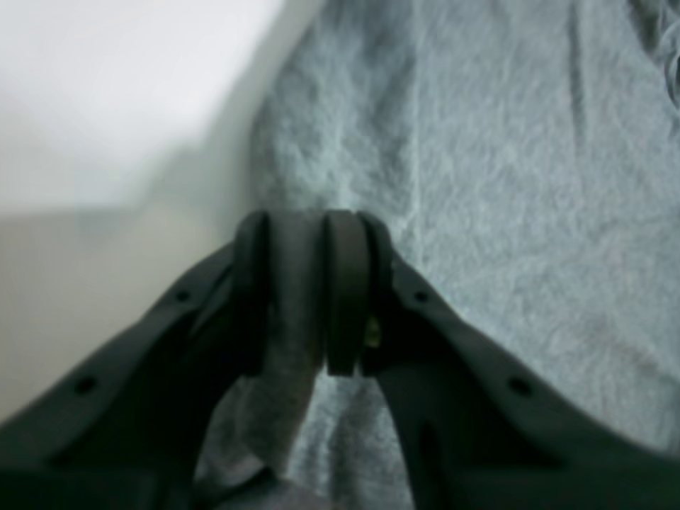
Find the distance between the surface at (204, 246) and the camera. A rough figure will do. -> 11 cm.
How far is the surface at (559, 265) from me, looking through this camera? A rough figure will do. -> 20 cm.
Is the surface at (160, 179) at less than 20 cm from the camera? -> Yep.
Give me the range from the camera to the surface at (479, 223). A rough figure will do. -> 17 cm.
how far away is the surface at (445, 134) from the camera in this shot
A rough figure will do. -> 16 cm.
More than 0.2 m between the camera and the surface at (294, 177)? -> Nope.
